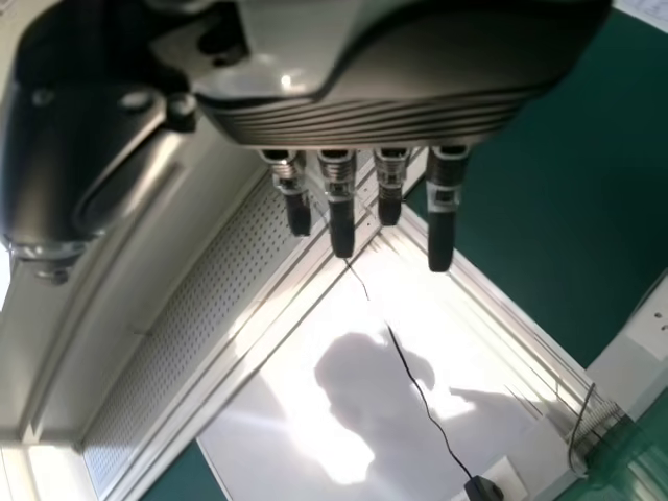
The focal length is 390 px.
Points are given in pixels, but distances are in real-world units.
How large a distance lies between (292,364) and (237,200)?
0.441 metres

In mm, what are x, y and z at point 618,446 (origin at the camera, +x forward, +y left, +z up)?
(415, -348, -260)

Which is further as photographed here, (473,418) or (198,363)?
(198,363)

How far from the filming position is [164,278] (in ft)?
3.196

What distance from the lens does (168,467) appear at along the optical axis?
0.904 m

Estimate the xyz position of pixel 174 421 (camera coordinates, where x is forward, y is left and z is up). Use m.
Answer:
(0.906, 0.471, -0.442)

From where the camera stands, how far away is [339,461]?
71.0cm

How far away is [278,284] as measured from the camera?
0.859 metres

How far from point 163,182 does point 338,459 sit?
690 millimetres

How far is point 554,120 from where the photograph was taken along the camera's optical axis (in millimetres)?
680

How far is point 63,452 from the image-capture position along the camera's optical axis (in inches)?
42.75

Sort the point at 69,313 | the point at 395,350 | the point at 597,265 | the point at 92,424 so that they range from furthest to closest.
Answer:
the point at 92,424, the point at 69,313, the point at 395,350, the point at 597,265

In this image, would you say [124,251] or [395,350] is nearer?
[395,350]

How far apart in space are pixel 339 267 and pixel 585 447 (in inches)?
21.89

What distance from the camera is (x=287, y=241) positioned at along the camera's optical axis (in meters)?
0.876

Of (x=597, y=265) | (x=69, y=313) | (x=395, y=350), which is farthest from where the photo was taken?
(x=69, y=313)

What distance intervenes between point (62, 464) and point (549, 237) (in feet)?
5.479

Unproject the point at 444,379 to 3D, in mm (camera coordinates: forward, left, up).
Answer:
(669, -156, -229)

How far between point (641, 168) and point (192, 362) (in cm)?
106.1

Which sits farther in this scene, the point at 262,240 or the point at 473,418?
the point at 262,240

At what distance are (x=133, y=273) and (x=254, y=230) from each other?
33.4 cm

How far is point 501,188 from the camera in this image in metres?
0.707

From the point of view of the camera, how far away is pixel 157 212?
2.755 ft
